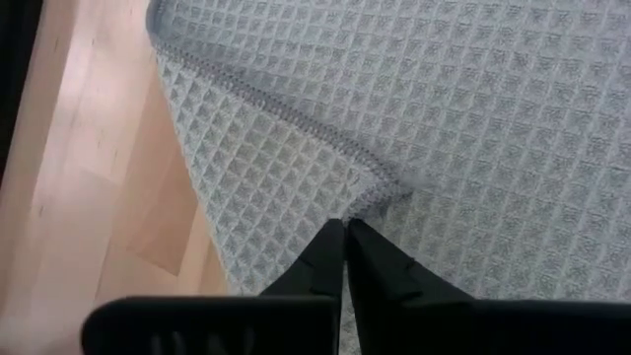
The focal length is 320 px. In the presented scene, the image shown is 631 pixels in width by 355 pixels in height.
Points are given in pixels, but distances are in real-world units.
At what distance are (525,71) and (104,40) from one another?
0.627 feet

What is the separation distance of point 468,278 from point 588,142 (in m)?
0.05

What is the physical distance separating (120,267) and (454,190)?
0.15 metres

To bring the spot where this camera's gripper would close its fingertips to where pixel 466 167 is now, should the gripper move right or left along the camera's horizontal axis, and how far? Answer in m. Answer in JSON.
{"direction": "right", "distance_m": 0.038}

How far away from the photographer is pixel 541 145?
9.6cm

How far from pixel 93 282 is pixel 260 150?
0.378 feet

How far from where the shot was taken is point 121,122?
0.515 feet

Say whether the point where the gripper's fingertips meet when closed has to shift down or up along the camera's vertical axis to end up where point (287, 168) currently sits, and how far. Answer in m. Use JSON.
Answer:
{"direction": "up", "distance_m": 0.024}

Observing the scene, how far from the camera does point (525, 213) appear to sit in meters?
0.10

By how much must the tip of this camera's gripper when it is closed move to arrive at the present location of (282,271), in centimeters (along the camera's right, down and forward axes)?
(-2.4, 1.6, 1.2)

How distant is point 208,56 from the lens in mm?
140

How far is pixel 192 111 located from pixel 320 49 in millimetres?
59

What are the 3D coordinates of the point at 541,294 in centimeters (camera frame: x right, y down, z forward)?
(6.7, 3.4, 9.5)

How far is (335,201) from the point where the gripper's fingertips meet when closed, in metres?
0.01

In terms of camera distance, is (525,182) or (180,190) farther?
(180,190)

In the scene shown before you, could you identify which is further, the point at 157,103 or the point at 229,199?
the point at 157,103

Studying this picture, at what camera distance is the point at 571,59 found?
3.72 inches

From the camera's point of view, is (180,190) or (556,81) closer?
(556,81)

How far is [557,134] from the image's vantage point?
0.311 ft

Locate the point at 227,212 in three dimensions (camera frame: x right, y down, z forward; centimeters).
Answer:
(-3.7, 1.3, 13.0)

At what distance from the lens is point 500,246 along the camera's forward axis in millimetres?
99

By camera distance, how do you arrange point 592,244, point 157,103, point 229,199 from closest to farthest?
point 592,244 → point 229,199 → point 157,103

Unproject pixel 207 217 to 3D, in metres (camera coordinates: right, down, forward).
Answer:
(-0.046, 0.015, 0.132)

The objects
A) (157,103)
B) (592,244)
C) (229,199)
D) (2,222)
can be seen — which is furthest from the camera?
(2,222)

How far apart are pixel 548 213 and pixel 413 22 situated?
0.250 ft

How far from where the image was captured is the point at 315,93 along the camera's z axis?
0.12m

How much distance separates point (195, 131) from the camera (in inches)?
5.25
